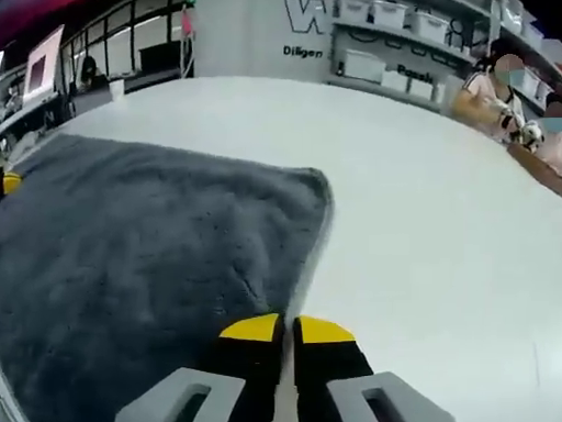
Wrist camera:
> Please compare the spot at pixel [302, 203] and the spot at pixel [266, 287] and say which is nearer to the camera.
The spot at pixel [266, 287]
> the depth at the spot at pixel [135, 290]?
11.9 centimetres
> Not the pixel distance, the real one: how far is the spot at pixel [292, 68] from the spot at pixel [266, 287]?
280.1 centimetres
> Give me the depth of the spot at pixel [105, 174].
23.0 centimetres
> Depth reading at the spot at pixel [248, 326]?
9.1 centimetres
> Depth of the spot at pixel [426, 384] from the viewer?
8.4 centimetres
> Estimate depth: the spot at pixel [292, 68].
234.9 centimetres
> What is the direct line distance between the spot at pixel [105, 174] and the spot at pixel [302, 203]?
24.6 centimetres
